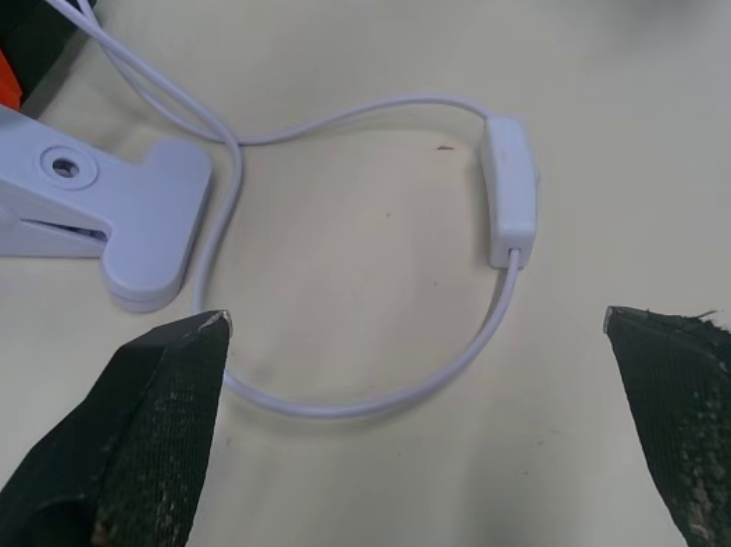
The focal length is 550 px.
Q: Is it the case that the surface at (178, 131) is closer to the camera than the surface at (377, 310)? Answer yes or no.
A: No.
Q: Is it the case that the surface at (398, 303) is closer to the camera than the surface at (638, 60)? Answer yes or no.
A: Yes.
Q: Is it the case that the surface at (359, 372) is closer to the camera than the surface at (141, 542)? Answer yes or no.
A: No.
